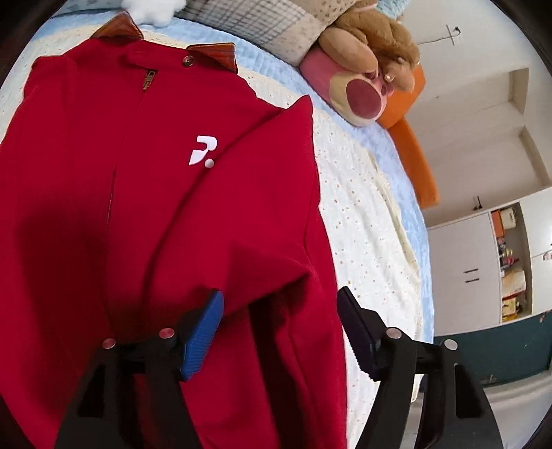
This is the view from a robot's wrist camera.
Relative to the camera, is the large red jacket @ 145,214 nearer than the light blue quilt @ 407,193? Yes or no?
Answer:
Yes
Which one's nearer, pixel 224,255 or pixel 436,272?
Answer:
pixel 224,255
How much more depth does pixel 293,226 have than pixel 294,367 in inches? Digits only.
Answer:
2.0
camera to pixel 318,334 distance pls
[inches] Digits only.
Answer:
5.6
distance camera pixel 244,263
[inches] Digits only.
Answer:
5.7
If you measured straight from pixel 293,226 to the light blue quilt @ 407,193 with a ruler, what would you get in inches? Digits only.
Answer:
29.6
